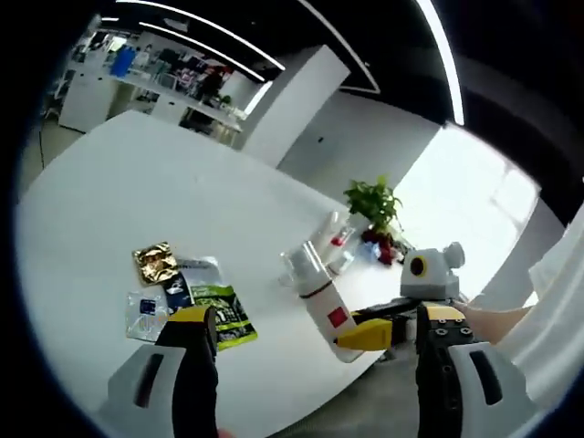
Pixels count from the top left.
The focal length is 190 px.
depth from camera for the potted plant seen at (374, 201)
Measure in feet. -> 3.4 ft, roughly.
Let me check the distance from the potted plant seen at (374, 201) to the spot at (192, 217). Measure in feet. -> I'd say 3.0 ft.
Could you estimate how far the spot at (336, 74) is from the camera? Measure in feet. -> Its depth is about 7.5 ft.
